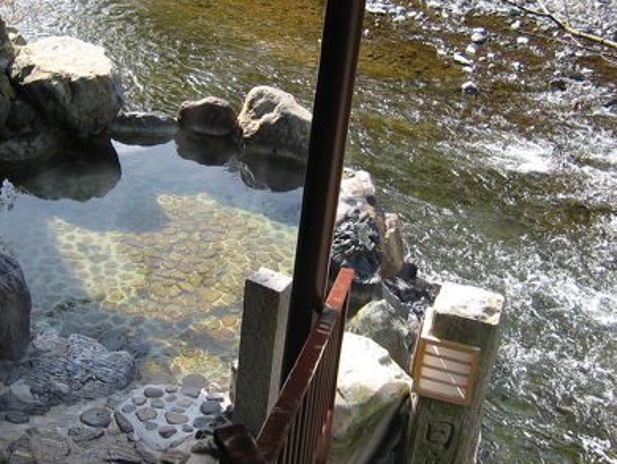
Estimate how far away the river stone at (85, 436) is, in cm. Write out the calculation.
Endpoints: (70, 436), (104, 434)
Physical span ≈ 20.2 cm
Apparent span = √((104 − 70)² + (436 − 434)²) = 34 px
Focal length ≈ 920 px
Depth = focal length × physical span ÷ apparent span = 920 × 20.2 ÷ 34 = 546.6 cm
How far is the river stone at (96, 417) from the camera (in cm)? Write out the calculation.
Endpoints: (79, 416), (113, 418)
Physical span ≈ 20.5 cm
Apparent span = √((113 − 79)² + (418 − 416)²) = 34 px
Depth = focal length × physical span ÷ apparent span = 920 × 20.5 ÷ 34 = 554.7 cm
